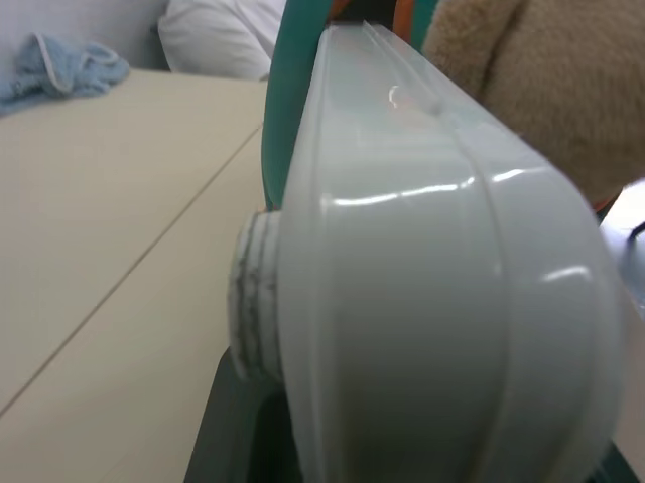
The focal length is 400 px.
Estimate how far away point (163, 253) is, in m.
0.341
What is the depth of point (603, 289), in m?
0.051
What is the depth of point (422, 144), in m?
0.065
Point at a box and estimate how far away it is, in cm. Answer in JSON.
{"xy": [433, 303], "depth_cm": 4.9}
